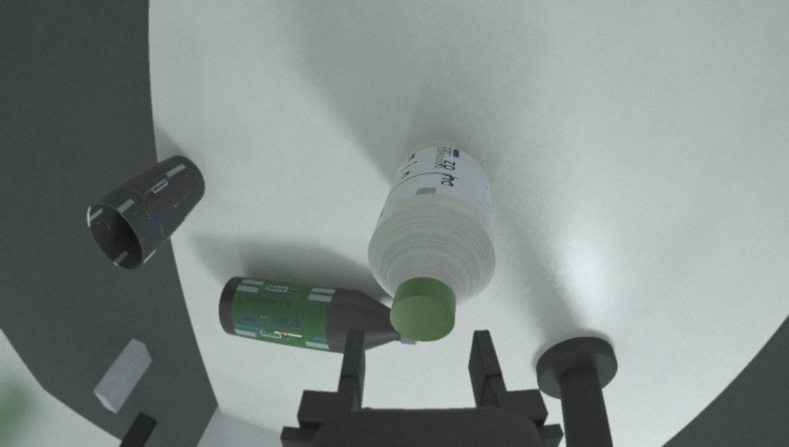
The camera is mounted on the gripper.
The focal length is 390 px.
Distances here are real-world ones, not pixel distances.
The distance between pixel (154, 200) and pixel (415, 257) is 8 inches.
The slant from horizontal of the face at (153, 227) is 89°.
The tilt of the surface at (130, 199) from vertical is 1°.
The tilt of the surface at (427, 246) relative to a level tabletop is 52°.
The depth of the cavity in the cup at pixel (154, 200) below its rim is 4 inches.
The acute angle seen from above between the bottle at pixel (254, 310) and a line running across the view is 2°.
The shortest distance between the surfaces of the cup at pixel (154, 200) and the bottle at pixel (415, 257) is 7 inches.
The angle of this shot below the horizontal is 57°.
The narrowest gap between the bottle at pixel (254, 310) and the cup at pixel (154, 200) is 3 inches.
